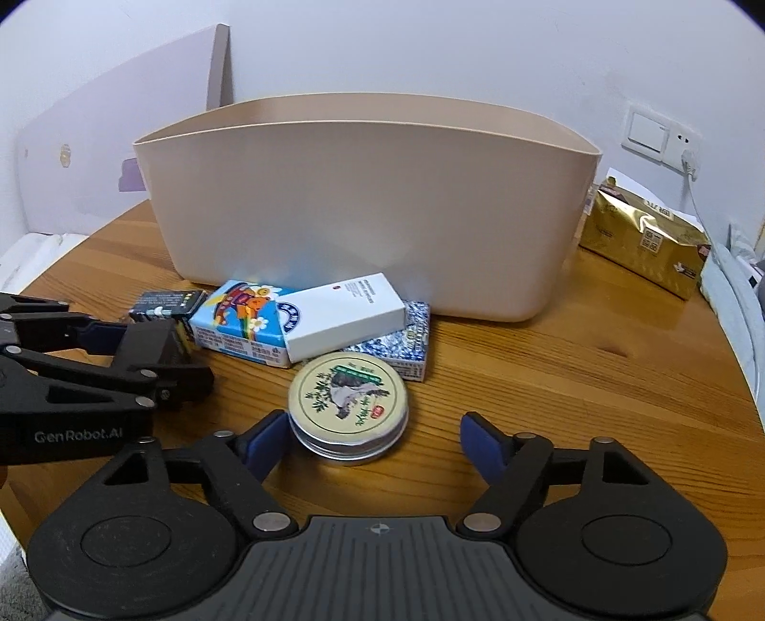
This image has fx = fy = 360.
Input: Would it be wrong to say the gold foil pack is in the left half of the picture?
Output: yes
Input: If the gold foil pack were slid sideways to the nearer side edge of the photo, which edge would it reach, right or left?
Output: right
